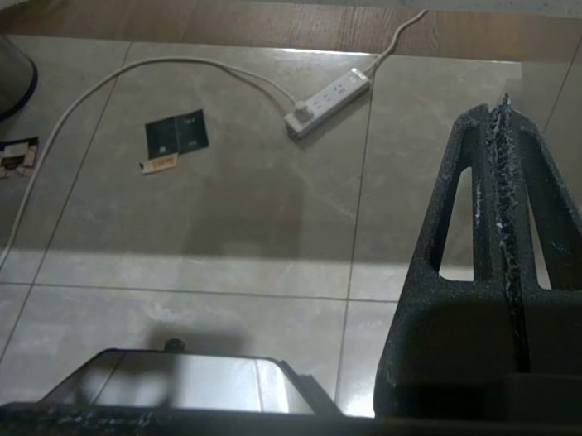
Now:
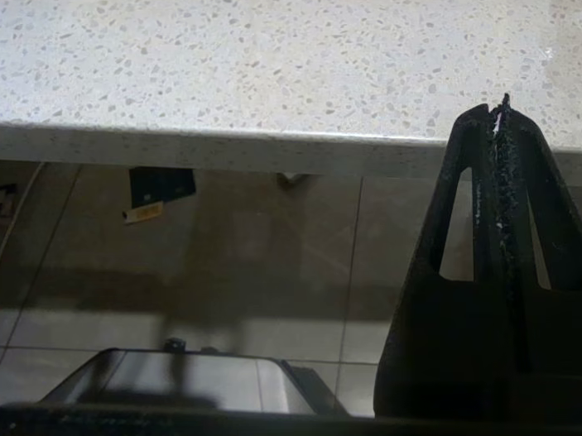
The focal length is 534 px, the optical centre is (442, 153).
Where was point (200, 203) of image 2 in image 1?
[213, 154]
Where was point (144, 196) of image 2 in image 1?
[160, 148]
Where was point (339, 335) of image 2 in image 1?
[347, 275]
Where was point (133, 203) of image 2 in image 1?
[150, 154]
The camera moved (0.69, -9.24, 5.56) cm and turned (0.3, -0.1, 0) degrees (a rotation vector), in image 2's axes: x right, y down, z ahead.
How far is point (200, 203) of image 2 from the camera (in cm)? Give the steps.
Match in image 1: (213, 154)
Lens distortion: small
With the camera's turn undone = (213, 154) rotated by (-0.3, 0.1, 0) degrees = (214, 157)
Parallax in y = 157 − 203 = -46 px
Pixels from centre = 157 − 153 = 4 px
Depth = (focal length × move down − pixels from centre × move ahead) ÷ parallax = (534 × (-9.24) − 4 × 5.56) ÷ (-46) = (-4934.16 − 22.24) ÷ (-46) = -4956.4 ÷ (-46) = 107.7 cm
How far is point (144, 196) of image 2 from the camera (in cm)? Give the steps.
Match in image 1: (160, 148)
Lens distortion: small
With the camera's turn undone = (160, 148) rotated by (-0.3, 0.1, 0) degrees = (161, 151)
Parallax in y = 151 − 196 = -45 px
Pixels from centre = 151 − 153 = -2 px
Depth = (focal length × move down − pixels from centre × move ahead) ÷ parallax = (534 × (-9.24) − (-2) × 5.56) ÷ (-45) = (-4934.16 − (-11.12)) ÷ (-45) = -4923.04 ÷ (-45) = 109.4 cm
